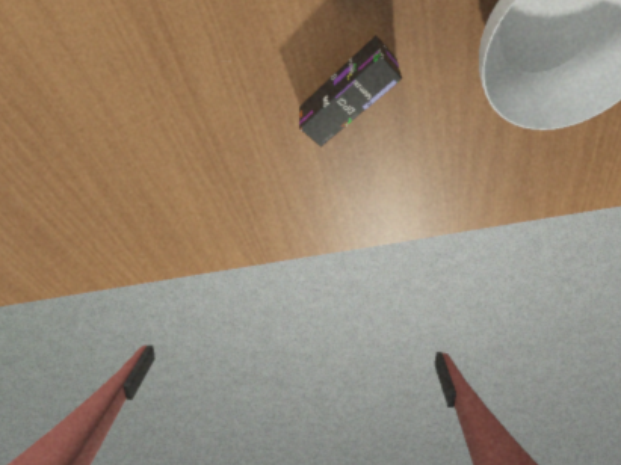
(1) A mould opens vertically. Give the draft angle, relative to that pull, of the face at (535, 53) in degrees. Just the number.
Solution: 90
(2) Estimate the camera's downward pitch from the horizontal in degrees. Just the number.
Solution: 45
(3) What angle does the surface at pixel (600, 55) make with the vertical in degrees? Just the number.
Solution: 43
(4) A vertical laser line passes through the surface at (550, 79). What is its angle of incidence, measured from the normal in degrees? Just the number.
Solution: 41
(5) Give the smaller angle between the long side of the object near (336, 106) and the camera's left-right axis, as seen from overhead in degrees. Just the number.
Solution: 46
